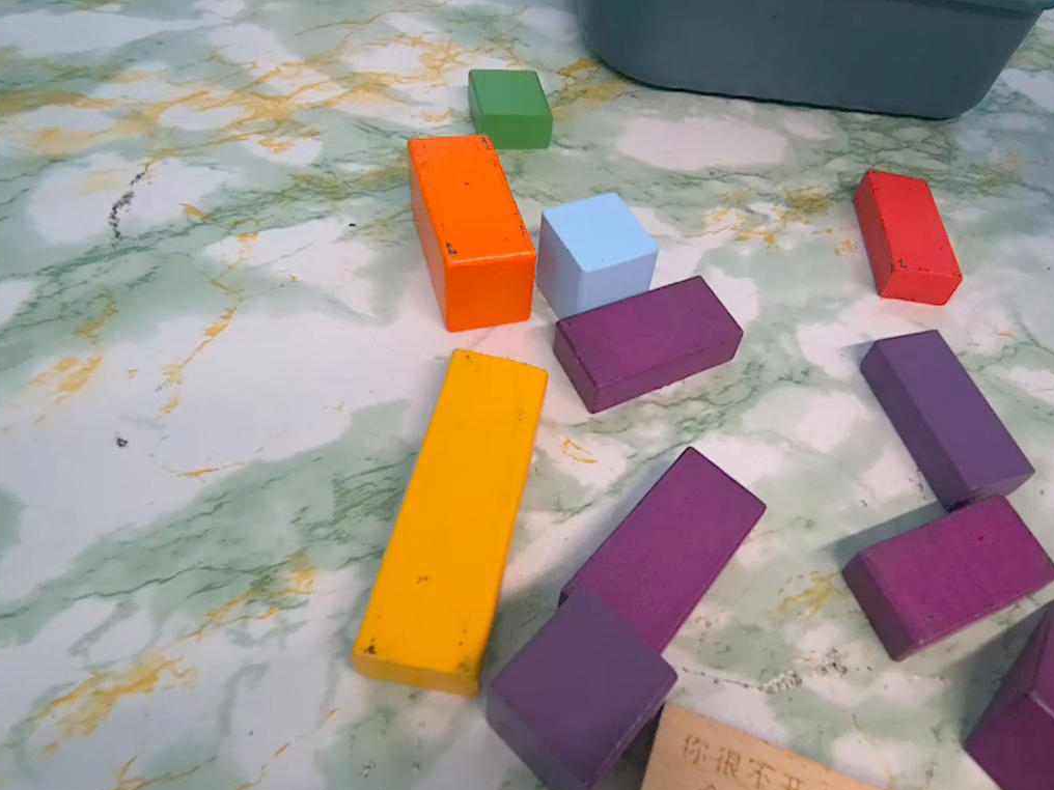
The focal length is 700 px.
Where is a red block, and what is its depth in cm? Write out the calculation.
Location: (913, 261)
Opposite edges: (867, 249), (945, 227)
Apparent span = sqrt((945 - 867)^2 + (249 - 227)^2) = 81 px
Physical span ≈ 3.4 cm
Distance = focal length * physical span / apparent span = 700 * 3.4 / 81 = 29.4 cm
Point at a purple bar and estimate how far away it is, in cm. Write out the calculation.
Location: (664, 335)
Opposite edges: (632, 298), (665, 386)
Apparent span = sqrt((665 - 632)^2 + (386 - 298)^2) = 94 px
Physical span ≈ 3.1 cm
Distance = focal length * physical span / apparent span = 700 * 3.1 / 94 = 23.1 cm
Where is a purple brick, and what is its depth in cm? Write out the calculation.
Location: (658, 563)
Opposite edges: (624, 519), (709, 585)
Apparent span = sqrt((709 - 624)^2 + (585 - 519)^2) = 108 px
Physical span ≈ 2.9 cm
Distance = focal length * physical span / apparent span = 700 * 2.9 / 108 = 18.8 cm
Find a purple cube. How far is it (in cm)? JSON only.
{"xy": [1052, 740], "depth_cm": 17.6}
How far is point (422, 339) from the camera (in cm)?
23.2
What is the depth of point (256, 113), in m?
0.28
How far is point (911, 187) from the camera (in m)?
0.31
